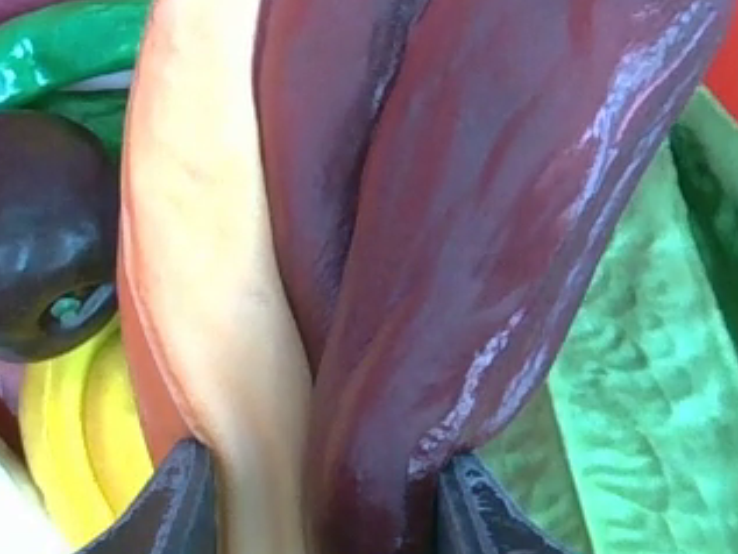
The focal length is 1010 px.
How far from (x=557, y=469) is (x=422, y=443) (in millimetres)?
78

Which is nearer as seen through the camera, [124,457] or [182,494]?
[182,494]

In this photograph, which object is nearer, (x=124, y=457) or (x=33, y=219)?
(x=33, y=219)

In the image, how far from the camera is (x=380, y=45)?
0.466ft

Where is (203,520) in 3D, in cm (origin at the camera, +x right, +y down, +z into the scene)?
(-2.0, 2.9, 11.8)

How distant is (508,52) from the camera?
12.9cm

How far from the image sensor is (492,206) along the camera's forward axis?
126 mm

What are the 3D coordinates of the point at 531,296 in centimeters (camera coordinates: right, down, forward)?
(2.0, 0.3, 12.7)

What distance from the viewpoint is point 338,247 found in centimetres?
14.2

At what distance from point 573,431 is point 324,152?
84 millimetres

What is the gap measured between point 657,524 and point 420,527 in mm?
84

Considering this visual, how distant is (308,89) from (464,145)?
2.7 centimetres

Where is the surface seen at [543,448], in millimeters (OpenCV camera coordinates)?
(34, 33, 194)

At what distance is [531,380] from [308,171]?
43mm

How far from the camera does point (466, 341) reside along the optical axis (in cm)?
12.6

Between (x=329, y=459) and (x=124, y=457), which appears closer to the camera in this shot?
(x=329, y=459)

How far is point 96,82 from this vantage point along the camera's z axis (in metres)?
0.274

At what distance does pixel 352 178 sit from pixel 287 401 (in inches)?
1.30

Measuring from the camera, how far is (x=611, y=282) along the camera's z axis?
0.198 meters

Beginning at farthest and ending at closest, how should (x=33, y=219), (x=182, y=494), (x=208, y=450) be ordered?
(x=33, y=219)
(x=208, y=450)
(x=182, y=494)

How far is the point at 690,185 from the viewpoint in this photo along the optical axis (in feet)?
0.679

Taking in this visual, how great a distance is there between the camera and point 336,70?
143mm

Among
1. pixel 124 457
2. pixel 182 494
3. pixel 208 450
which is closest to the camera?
pixel 182 494
